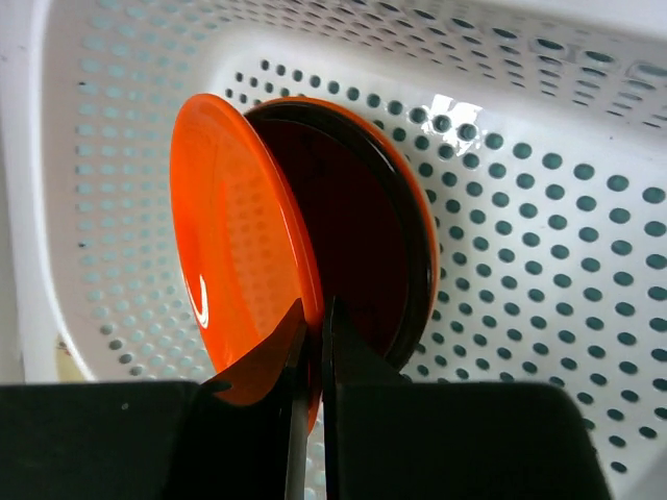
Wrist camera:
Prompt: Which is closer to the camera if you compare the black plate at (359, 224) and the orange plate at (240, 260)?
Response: black plate

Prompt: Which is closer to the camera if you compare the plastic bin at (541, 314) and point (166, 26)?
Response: plastic bin at (541, 314)

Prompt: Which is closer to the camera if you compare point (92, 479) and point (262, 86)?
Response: point (92, 479)

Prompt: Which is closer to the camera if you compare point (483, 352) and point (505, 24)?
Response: point (505, 24)

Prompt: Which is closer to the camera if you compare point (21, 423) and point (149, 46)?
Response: point (21, 423)

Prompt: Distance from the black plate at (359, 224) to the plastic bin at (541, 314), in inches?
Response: 3.4

